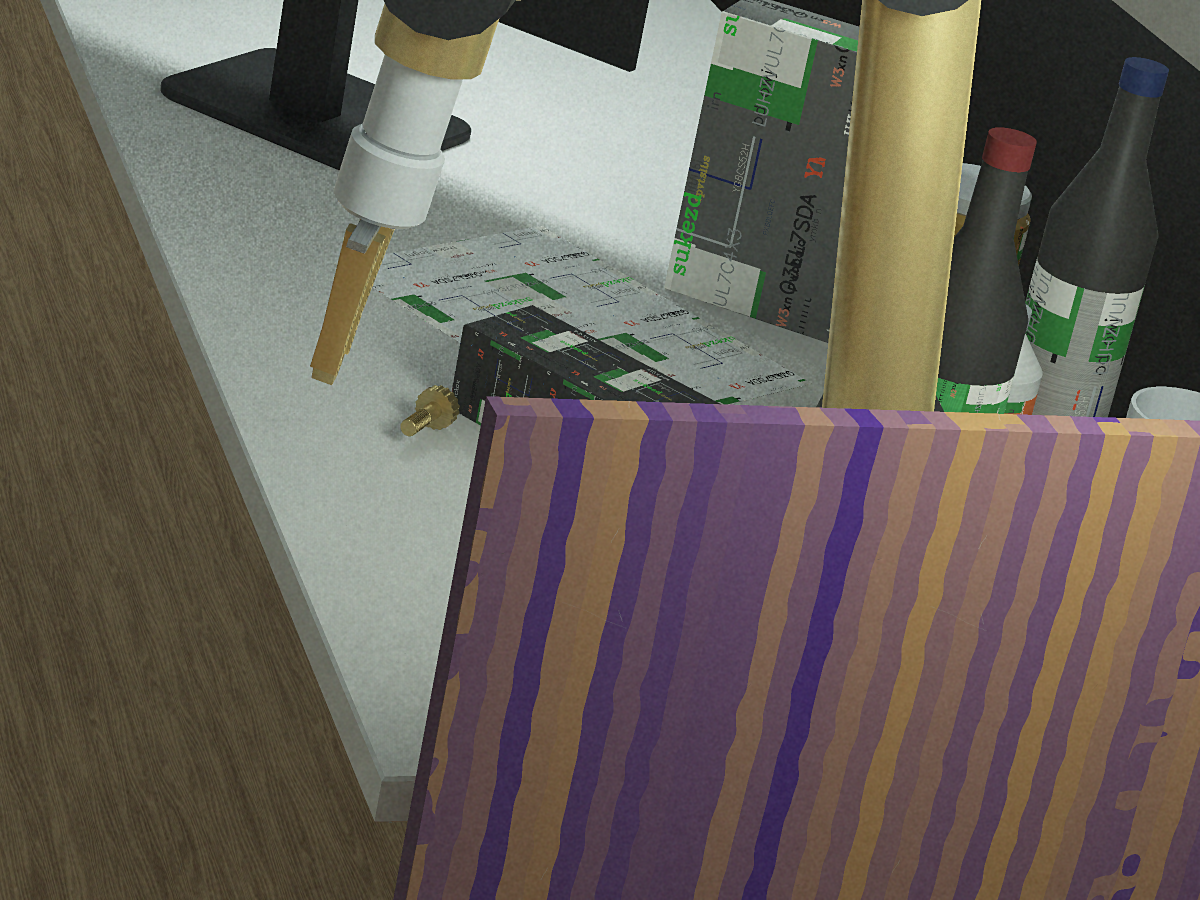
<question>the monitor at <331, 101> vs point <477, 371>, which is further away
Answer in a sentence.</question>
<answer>The monitor at <331, 101>, it's more distant.</answer>
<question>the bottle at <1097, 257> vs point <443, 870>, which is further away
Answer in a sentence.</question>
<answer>The bottle at <1097, 257>, it's more distant.</answer>
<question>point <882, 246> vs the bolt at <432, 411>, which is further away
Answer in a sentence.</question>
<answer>The bolt at <432, 411>, it's more distant.</answer>
